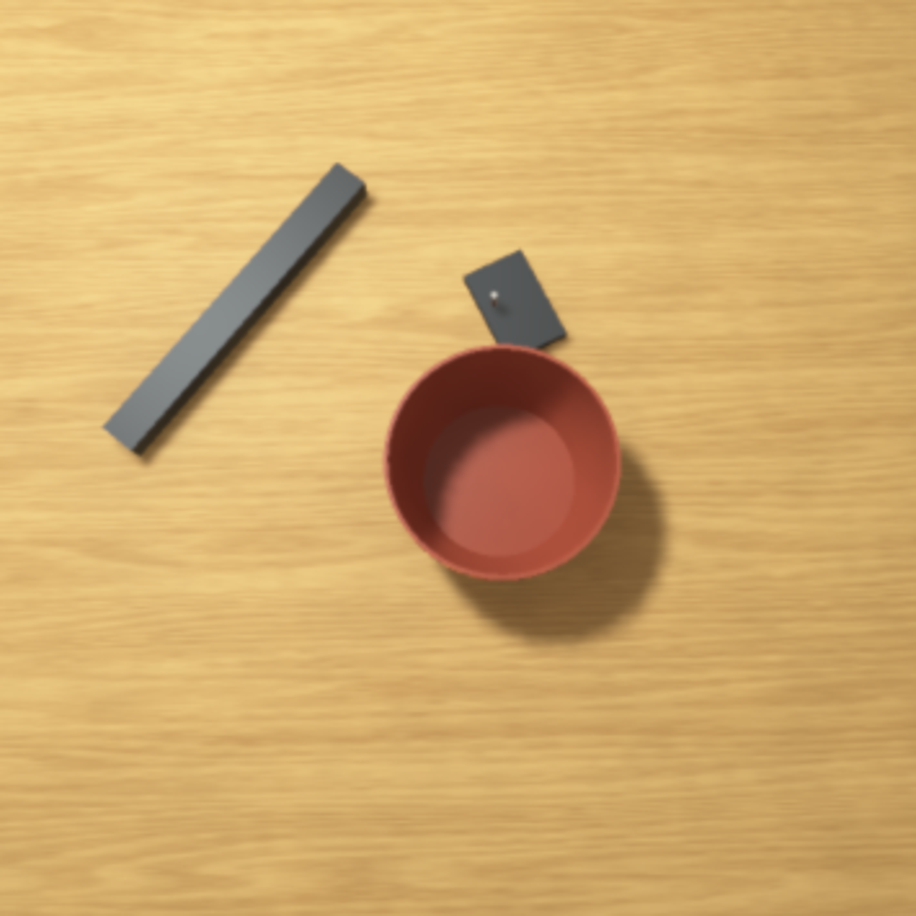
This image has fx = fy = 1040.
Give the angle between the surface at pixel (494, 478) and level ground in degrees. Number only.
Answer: 0
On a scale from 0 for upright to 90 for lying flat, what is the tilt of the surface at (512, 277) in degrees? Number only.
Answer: 90
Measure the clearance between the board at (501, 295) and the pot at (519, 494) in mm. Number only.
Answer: 23
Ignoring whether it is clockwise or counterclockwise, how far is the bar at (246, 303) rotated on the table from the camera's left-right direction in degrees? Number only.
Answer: 52
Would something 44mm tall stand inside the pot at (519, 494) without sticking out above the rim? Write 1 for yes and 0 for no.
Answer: 1
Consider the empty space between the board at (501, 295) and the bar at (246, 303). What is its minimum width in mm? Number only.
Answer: 104
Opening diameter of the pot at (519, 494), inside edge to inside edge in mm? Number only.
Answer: 149
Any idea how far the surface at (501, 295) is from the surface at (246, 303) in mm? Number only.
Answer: 192
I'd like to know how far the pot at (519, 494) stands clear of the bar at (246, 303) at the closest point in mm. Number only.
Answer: 148
